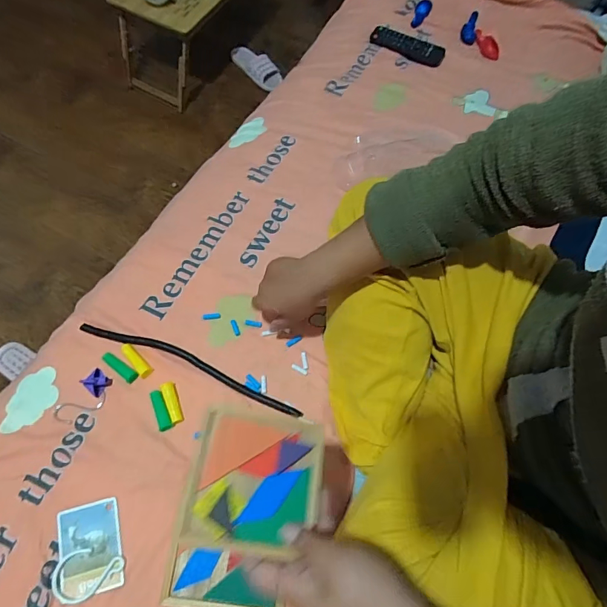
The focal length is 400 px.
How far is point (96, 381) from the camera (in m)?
0.556
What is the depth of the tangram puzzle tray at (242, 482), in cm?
33.2
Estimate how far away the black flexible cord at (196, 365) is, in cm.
59.5
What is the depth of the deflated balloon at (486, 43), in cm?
91.7
